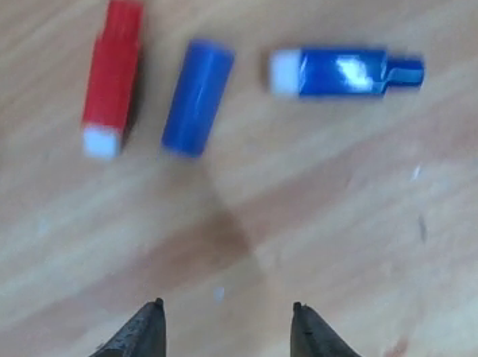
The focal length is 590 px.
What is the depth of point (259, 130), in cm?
16.6
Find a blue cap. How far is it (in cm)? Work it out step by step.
Position in the image: (209, 58)
Edges: (179, 154), (214, 43)
Span in pixels = sqrt((214 - 179)^2 + (154 - 43)^2) = 116 px
True span ≈ 3.0 cm
Distance = focal length * true span / span in pixels = 590 * 3.0 / 116 = 15.3 cm
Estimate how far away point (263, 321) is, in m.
0.182
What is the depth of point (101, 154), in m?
0.155
